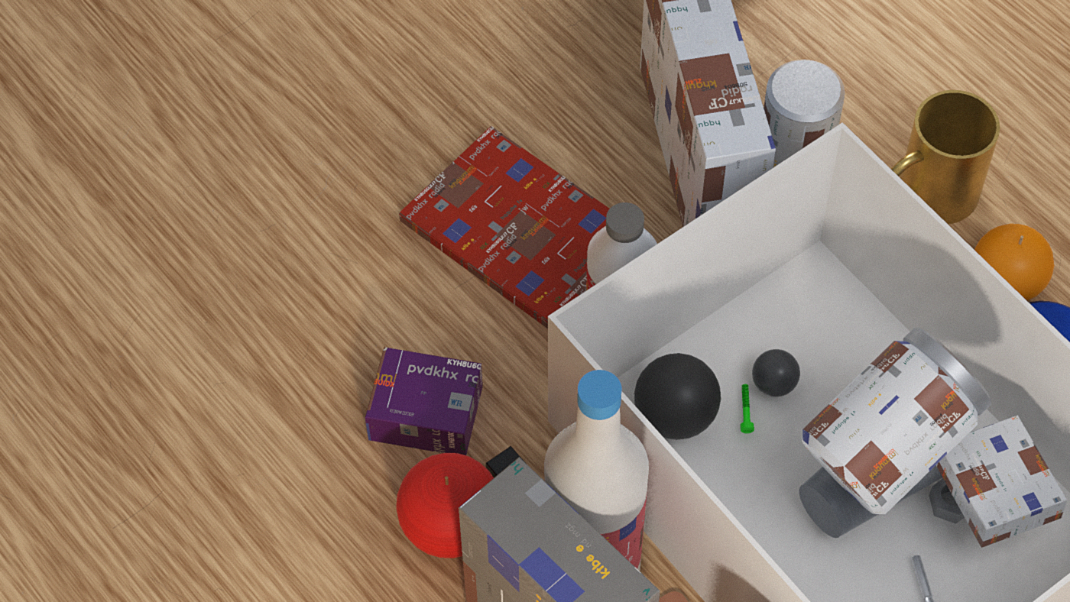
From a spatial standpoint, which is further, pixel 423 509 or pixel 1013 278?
pixel 1013 278

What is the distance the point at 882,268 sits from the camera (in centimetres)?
182.1

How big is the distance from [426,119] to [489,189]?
0.342ft

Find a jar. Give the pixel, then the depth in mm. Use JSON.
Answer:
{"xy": [896, 420], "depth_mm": 1613}

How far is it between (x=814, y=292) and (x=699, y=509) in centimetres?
32.3

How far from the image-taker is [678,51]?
70.48 inches

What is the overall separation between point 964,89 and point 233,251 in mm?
678

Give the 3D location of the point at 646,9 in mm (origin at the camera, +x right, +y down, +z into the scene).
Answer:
(98, -257, 1905)

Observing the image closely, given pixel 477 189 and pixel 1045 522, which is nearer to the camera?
pixel 1045 522

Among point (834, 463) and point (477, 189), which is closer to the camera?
point (834, 463)

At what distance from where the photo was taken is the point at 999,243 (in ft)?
5.971

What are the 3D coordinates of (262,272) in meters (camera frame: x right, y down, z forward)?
(-0.237, -0.025, 1.879)

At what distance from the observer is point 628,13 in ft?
6.646

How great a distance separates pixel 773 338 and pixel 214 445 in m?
0.479

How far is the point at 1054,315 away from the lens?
5.945 ft

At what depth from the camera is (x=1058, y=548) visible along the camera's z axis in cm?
173.6

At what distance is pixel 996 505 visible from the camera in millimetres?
1657

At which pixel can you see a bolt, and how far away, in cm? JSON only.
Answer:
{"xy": [747, 422], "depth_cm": 178.4}

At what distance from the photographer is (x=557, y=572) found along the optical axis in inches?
59.84
